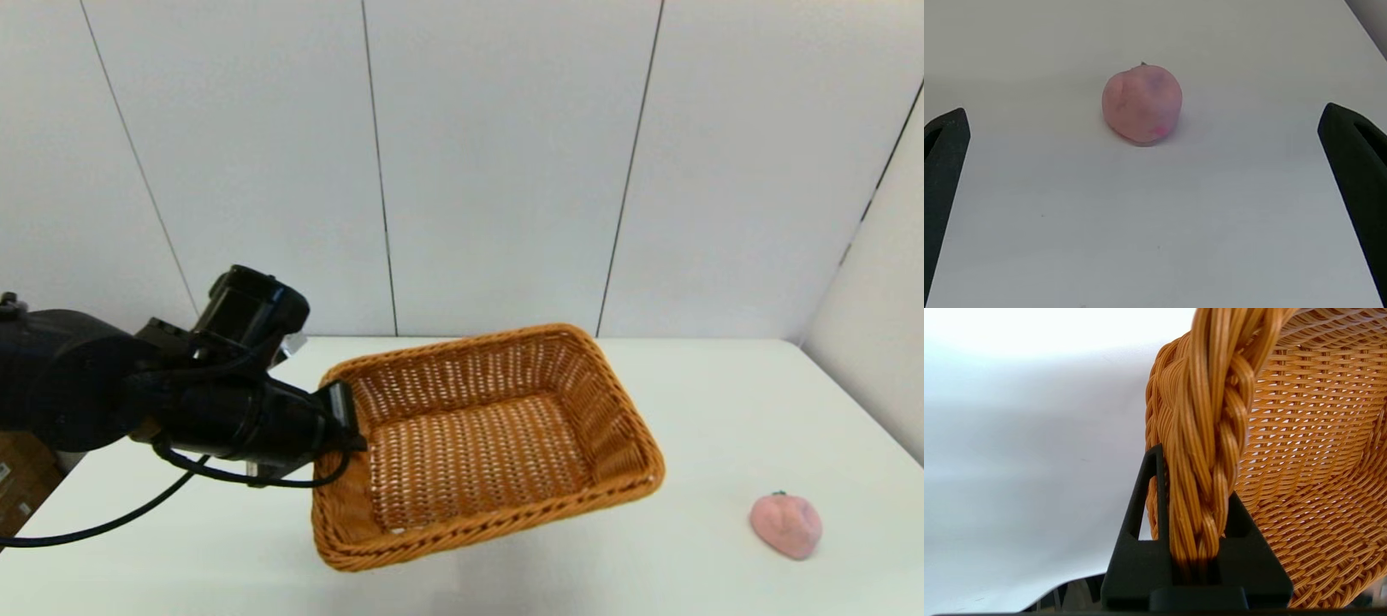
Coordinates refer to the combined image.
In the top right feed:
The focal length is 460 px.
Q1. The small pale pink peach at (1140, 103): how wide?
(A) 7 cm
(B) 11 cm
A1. (A)

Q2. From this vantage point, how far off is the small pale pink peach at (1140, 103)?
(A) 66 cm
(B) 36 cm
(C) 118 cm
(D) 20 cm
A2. (B)

